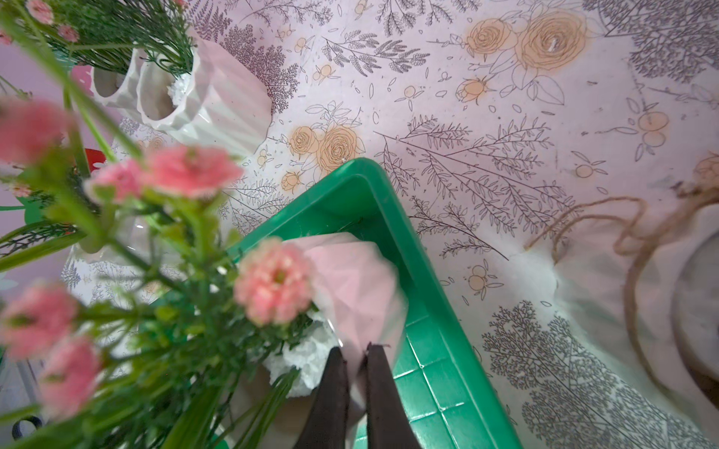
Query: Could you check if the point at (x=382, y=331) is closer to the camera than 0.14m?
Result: yes
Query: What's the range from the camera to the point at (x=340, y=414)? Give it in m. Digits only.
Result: 0.065
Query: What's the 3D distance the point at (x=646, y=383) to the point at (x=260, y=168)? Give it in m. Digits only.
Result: 0.293
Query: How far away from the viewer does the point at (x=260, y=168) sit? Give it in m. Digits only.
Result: 0.266
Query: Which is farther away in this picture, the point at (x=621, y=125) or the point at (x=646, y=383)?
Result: point at (x=621, y=125)
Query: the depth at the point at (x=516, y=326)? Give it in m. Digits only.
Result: 0.166
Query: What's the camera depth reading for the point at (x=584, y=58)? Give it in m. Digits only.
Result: 0.167
